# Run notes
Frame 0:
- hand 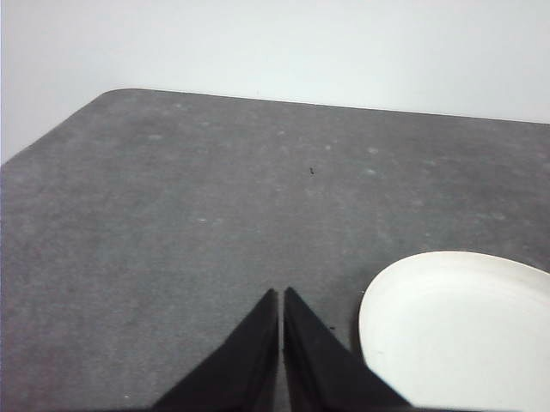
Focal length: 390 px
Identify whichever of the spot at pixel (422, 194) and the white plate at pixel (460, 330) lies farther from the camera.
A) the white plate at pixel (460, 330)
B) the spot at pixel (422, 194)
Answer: B) the spot at pixel (422, 194)
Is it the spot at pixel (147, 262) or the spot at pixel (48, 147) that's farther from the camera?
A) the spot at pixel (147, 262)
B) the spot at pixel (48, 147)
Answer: B) the spot at pixel (48, 147)
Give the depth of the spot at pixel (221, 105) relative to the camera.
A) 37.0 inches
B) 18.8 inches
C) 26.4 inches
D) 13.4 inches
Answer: C) 26.4 inches
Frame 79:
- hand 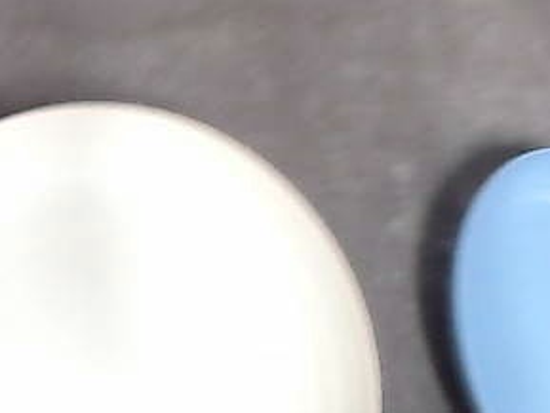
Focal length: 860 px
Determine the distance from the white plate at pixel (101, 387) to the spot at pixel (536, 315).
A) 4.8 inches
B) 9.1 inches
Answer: B) 9.1 inches
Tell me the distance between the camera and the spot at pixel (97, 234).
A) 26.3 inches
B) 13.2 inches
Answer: B) 13.2 inches
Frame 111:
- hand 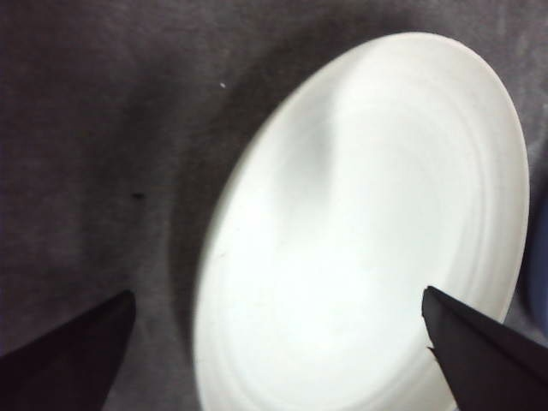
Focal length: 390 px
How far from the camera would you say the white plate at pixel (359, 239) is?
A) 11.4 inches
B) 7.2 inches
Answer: B) 7.2 inches
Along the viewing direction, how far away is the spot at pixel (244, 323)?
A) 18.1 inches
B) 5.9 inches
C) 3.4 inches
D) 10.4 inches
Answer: B) 5.9 inches
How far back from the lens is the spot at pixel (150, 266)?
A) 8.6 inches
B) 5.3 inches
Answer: B) 5.3 inches
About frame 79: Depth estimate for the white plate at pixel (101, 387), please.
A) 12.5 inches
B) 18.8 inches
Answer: A) 12.5 inches
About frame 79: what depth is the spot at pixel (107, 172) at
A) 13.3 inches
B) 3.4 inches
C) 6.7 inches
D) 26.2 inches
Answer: A) 13.3 inches
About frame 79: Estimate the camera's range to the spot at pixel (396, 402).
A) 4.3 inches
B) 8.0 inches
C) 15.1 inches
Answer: C) 15.1 inches
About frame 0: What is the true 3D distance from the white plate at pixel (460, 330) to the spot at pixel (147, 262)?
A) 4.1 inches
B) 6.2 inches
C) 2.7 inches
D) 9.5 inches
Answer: D) 9.5 inches
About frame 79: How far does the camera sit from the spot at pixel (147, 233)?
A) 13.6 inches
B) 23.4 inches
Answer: A) 13.6 inches
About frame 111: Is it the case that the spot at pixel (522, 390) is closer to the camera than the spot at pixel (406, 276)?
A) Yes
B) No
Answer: A) Yes
